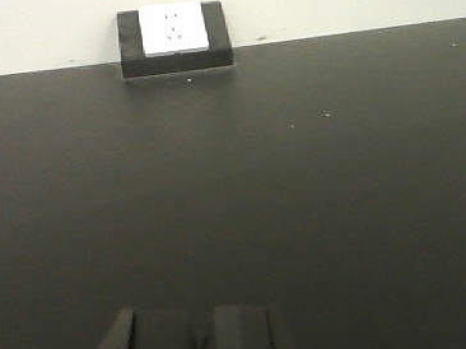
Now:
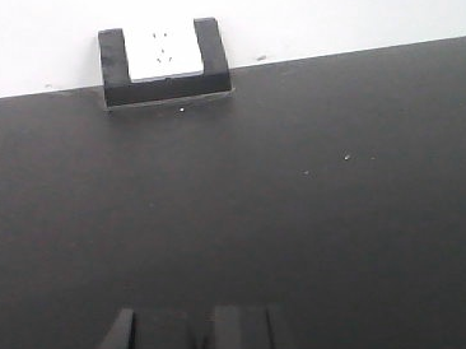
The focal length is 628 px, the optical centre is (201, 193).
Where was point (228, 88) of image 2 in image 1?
[231, 63]
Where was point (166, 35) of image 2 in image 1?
[176, 15]
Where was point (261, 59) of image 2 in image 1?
[261, 39]
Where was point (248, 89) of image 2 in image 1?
[249, 64]
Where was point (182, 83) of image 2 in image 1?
[190, 58]
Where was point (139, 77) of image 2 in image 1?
[152, 51]
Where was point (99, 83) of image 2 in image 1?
[117, 59]
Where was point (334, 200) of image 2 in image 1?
[314, 147]
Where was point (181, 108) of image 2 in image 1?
[189, 79]
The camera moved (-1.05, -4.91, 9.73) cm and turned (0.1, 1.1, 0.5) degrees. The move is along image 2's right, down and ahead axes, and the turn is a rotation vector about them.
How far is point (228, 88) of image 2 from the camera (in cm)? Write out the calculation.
Same point in image 1: (231, 63)
Lens distortion: small
Without the rotation = (231, 63) rotated by (-0.1, -1.1, -0.5) degrees = (218, 64)
Shift in y = 64 - 88 = -24 px
Pixels from centre = 64 - 193 = -129 px
Depth = (focal length · move down - pixels from centre · move ahead) / shift = (628 · (-4.91) - (-129) · 9.73) / (-24) = (-3083.48 - (-1255.17)) / (-24) = -1828.31 / (-24) = 76.2 cm
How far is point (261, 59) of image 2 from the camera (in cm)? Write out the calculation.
Same point in image 1: (261, 39)
Lens distortion: small
Without the rotation = (261, 39) rotated by (-0.1, -1.1, -0.5) degrees = (247, 40)
Shift in y = 40 - 59 = -19 px
Pixels from centre = 40 - 193 = -153 px
Depth = (focal length · move down - pixels from centre · move ahead) / shift = (628 · (-4.91) - (-153) · 9.73) / (-19) = (-3083.48 - (-1488.69)) / (-19) = -1594.79 / (-19) = 83.9 cm
